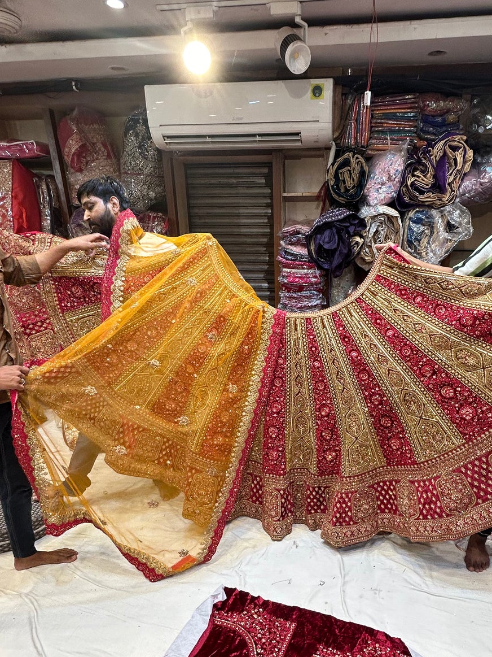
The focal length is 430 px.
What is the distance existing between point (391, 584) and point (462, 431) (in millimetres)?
654

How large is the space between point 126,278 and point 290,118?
6.29 ft

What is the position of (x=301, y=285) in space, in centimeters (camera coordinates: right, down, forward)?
(41, -28, 318)

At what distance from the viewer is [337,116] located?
3.20 metres

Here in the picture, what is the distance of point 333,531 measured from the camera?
1620 millimetres

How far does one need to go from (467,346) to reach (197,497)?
116cm

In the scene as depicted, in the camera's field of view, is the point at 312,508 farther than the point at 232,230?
No

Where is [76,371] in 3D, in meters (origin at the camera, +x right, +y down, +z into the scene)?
(-0.57, 0.17, 1.55)

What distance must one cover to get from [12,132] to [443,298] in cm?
419

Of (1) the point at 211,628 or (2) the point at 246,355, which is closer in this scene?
(1) the point at 211,628

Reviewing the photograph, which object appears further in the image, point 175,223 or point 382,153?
point 175,223

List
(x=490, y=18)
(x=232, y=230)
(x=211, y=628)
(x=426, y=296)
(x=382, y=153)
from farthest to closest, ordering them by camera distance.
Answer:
(x=232, y=230), (x=382, y=153), (x=490, y=18), (x=426, y=296), (x=211, y=628)

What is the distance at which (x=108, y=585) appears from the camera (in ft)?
5.12

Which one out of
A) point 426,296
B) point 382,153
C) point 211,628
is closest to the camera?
point 211,628

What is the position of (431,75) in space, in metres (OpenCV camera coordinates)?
(1.20, -1.56, 3.00)

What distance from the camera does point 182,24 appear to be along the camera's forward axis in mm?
2888

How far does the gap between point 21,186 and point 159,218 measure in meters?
1.11

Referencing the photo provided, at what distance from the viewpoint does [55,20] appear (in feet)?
9.83

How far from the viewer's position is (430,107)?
118 inches

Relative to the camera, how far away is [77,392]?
5.11ft

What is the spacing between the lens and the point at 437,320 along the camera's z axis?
1.51 m

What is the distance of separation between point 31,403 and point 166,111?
2469mm

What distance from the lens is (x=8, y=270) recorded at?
1647 mm
